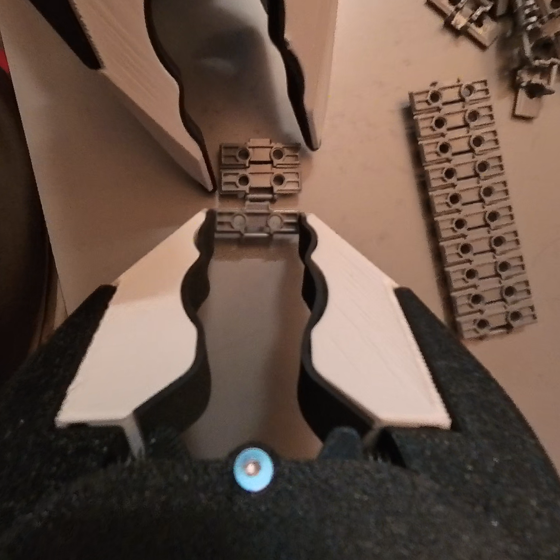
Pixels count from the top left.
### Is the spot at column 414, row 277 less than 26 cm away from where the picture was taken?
yes

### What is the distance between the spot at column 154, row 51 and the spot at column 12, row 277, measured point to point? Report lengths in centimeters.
16.1 cm

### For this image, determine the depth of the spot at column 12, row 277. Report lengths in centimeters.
19.2 cm

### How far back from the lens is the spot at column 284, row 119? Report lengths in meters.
0.162 m

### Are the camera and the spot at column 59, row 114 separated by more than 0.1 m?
yes

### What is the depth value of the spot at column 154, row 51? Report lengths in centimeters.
10.3 cm

